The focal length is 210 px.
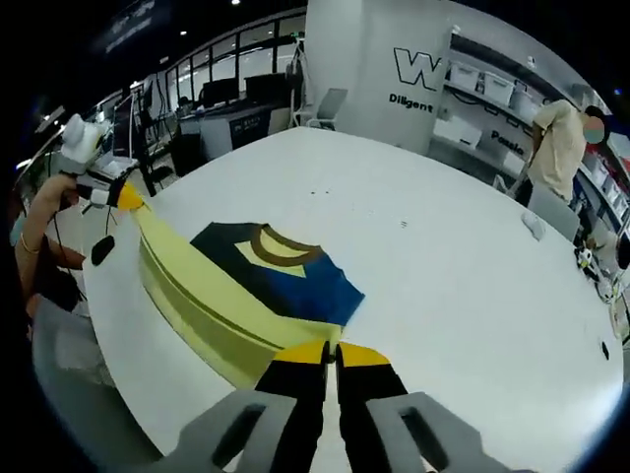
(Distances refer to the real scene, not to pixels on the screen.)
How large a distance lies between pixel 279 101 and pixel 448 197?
2389 mm

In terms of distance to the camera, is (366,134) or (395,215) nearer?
(395,215)

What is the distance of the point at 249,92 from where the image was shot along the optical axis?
2.722 metres

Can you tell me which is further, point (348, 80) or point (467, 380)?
point (348, 80)

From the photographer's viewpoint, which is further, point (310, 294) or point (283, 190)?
point (283, 190)

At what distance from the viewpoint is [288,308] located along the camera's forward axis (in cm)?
27.6

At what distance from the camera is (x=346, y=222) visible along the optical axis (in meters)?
0.426

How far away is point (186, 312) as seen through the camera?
0.223m

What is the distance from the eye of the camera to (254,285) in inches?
11.77

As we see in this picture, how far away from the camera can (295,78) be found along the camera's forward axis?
1833 mm

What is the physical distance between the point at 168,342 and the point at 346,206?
1.444ft

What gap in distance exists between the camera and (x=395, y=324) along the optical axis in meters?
0.271

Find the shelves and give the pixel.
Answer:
(482, 89)

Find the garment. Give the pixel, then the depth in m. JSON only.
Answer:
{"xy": [276, 271], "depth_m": 0.321}

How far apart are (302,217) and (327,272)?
0.153m

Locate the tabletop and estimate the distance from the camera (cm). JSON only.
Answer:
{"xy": [443, 256], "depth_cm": 37.2}

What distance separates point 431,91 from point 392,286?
8.146 ft

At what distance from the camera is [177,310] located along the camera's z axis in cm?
23.2

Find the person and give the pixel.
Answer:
(557,143)

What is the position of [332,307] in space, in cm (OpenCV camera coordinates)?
(0.8, 8.5, 28.2)

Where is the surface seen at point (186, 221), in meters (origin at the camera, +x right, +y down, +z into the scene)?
(-0.329, -0.061, 0.406)
